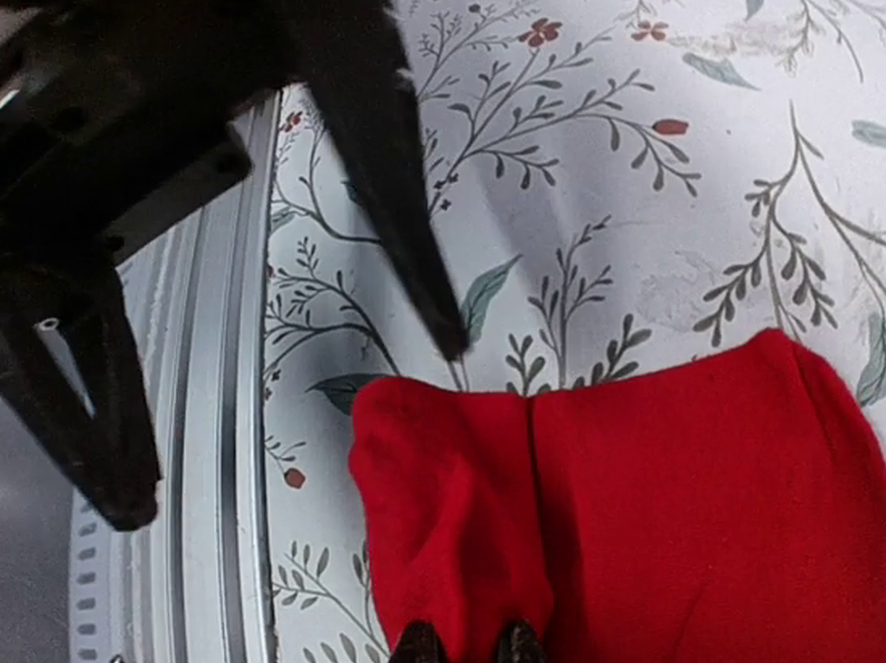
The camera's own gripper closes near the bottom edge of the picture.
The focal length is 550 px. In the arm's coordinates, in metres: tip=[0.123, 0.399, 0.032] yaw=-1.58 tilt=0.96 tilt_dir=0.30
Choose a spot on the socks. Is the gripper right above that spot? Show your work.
Socks: at (686, 526)
Where the gripper would land: (470, 642)
Offset right in the image ≈ 0.041 m
Offset up in the image ≈ 0.019 m
Image right, in the arm's axes = (cos(yaw), sin(yaw)) = (cos(-1.58), sin(-1.58)) = (-0.009, -1.000)
Image up, in the arm's axes = (-sin(yaw), cos(yaw)) = (1.000, -0.009)
Move = offset right × image right + offset up × image up = 0.041 × (-0.009, -1.000) + 0.019 × (1.000, -0.009) = (0.019, -0.041) m
New position = tip + move = (0.123, 0.399) + (0.019, -0.041) = (0.142, 0.358) m
Distance to move = √(0.019² + (-0.041)²) = 0.045 m
Lined up (within 0.02 m)? 0.045 ≥ 0.02, so no
